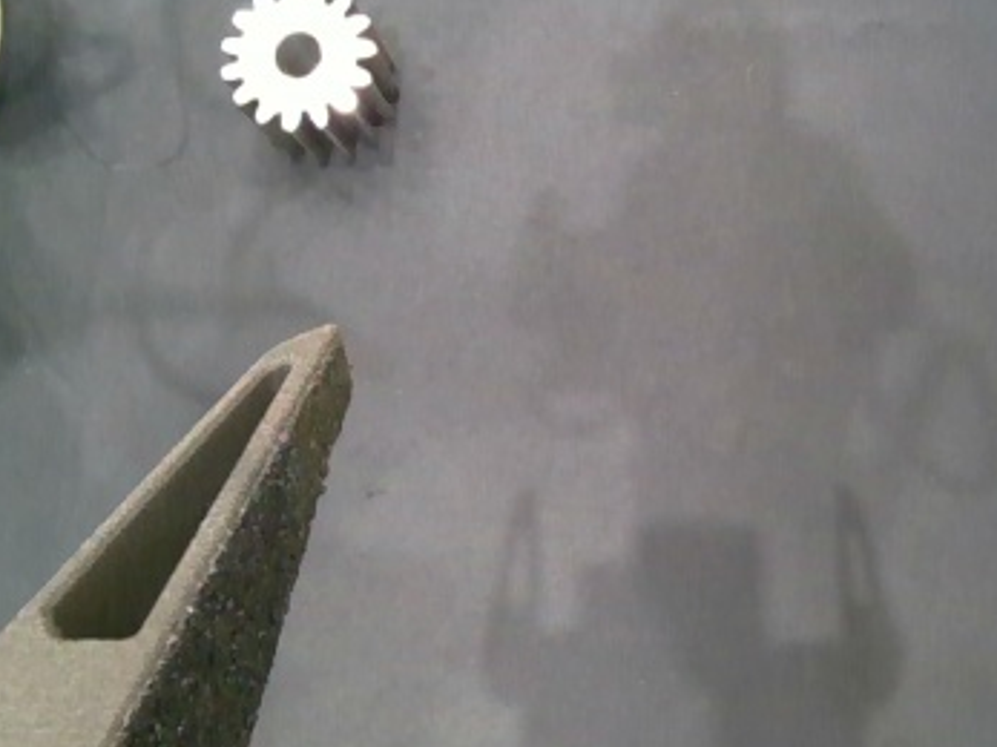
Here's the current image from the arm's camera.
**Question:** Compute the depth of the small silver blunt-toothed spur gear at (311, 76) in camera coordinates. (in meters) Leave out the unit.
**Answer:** 0.295

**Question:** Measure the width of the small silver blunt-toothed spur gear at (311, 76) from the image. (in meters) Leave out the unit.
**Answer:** 0.052

